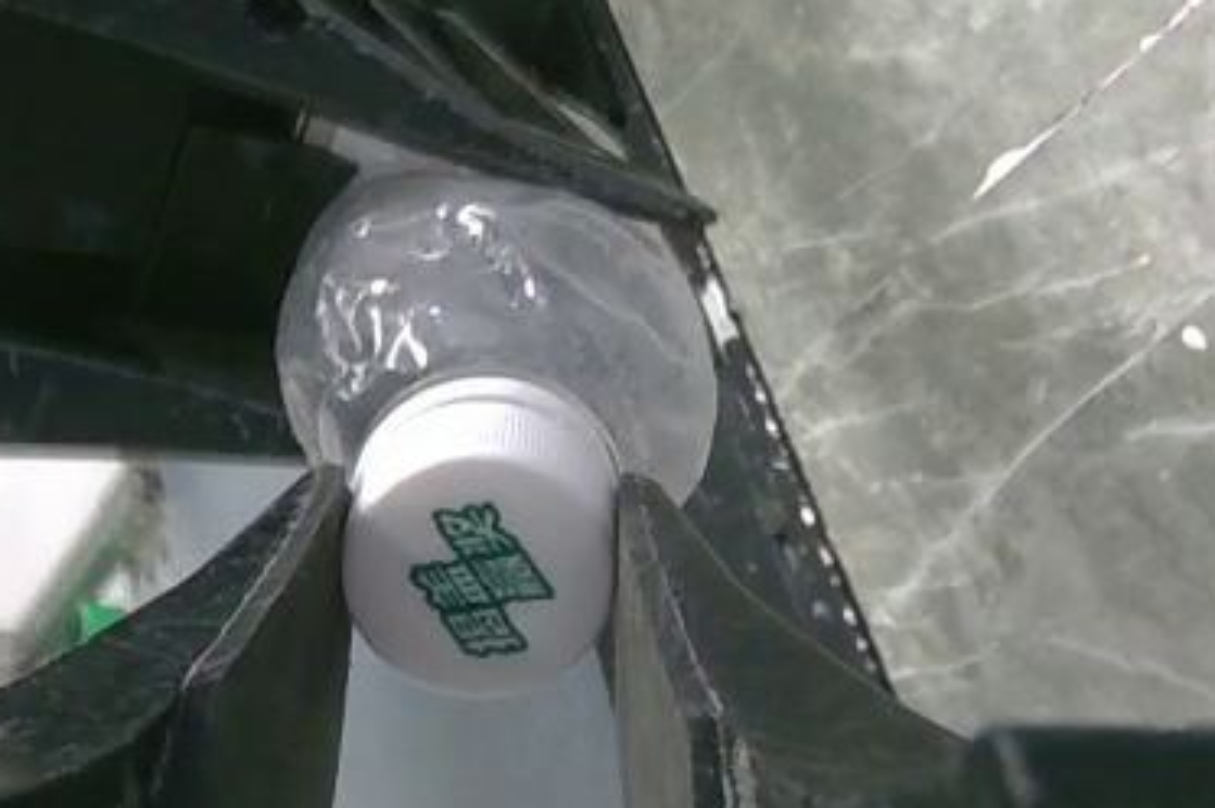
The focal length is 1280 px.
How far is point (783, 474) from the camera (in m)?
0.46
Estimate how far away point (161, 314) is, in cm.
23.6
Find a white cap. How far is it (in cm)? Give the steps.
Position in the image: (486, 480)
Edges: (475, 692), (484, 379)
Apparent size = sqrt((484 - 475)^2 + (692 - 379)^2) = 313 px
True size: about 3.5 cm
Depth = focal length * true size / apparent size = 1280 * 3.5 / 313 = 14.3 cm
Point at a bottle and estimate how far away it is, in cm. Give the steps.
Position in the image: (415, 320)
Edges: (298, 433), (711, 433)
Apparent size = 711 - 298 = 413 px
True size: about 6.2 cm
Depth = focal length * true size / apparent size = 1280 * 6.2 / 413 = 19.2 cm
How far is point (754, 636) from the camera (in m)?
0.10
